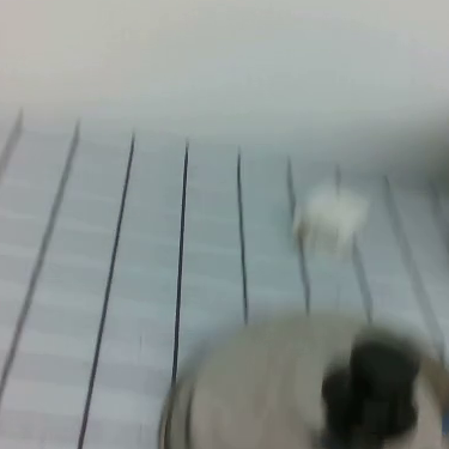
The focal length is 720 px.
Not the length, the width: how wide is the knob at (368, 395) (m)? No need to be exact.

0.05

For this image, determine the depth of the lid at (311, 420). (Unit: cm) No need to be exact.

38

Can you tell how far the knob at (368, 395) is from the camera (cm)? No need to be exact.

37

